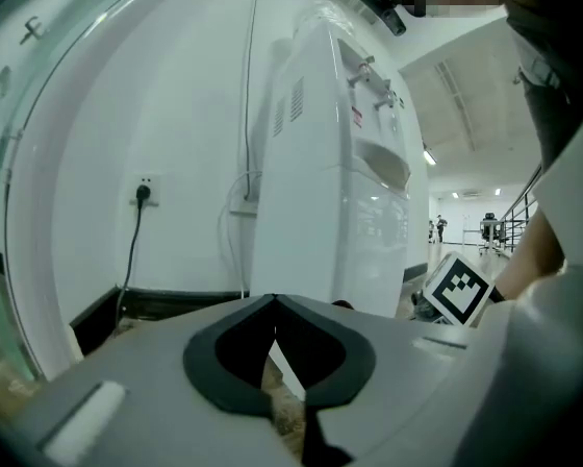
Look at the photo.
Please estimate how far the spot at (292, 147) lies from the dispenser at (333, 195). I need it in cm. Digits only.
16
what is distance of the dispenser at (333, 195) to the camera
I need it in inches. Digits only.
8
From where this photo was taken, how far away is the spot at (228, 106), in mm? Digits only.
367
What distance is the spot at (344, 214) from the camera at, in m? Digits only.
0.20
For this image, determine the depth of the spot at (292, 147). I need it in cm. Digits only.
29
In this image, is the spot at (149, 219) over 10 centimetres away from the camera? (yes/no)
yes
